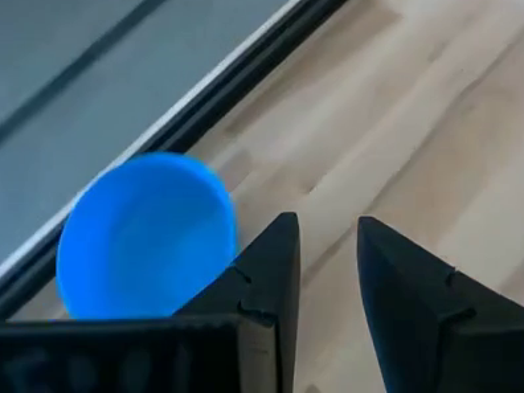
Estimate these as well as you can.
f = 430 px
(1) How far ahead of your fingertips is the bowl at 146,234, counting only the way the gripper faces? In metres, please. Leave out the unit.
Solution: 0.180
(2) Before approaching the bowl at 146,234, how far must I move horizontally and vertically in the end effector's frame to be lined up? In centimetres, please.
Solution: 11.8 left and 10.5 down
